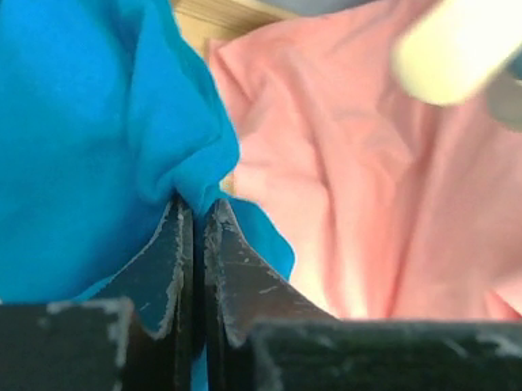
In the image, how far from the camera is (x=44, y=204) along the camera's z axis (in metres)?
0.158

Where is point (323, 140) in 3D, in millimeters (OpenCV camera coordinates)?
(64, -60, 574)

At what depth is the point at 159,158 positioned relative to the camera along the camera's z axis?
0.145m

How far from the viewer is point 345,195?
1.836 ft

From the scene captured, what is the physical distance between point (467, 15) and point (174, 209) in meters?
0.100

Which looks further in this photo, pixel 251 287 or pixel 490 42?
pixel 490 42

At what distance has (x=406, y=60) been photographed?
16.3 cm

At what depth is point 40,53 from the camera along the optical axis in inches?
6.11

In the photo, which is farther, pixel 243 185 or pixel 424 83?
pixel 243 185

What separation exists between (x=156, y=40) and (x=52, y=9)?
1.52 inches

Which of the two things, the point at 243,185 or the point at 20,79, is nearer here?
the point at 20,79

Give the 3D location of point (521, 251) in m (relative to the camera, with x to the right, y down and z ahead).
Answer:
(0.201, 0.042, 0.443)

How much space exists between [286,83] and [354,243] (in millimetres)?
196

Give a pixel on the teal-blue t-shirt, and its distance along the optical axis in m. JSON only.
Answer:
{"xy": [57, 90], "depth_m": 0.155}

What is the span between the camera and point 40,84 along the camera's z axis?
0.508 feet

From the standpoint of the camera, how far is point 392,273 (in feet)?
1.869

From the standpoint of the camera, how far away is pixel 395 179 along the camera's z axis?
0.583 m
